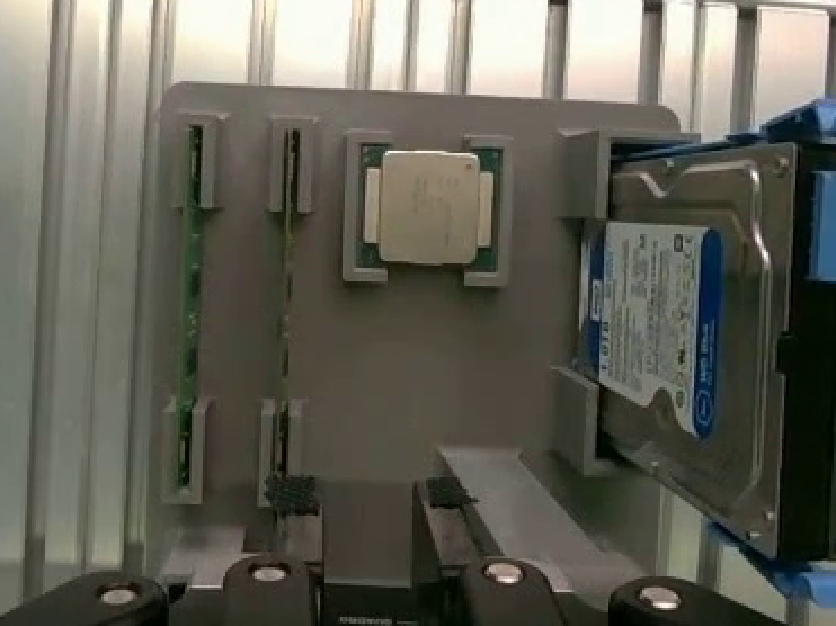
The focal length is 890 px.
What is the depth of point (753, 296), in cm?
22.3
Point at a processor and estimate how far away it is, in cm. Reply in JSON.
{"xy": [431, 208], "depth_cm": 34.1}
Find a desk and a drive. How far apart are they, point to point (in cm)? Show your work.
Desk: pixel (21, 242), depth ≈ 35.5 cm
Drive: pixel (674, 329), depth ≈ 26.6 cm
Offset in the image plane ≈ 22.9 cm
Depth offset = 35.5 − 26.6 = 8.9 cm
Total distance = √(offset in the image plane² + depth offset²) = √(22.9² + 8.9²) = 24.6 cm
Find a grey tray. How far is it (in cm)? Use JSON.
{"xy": [379, 377], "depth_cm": 35.4}
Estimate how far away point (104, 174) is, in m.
0.36
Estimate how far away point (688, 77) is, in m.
0.37
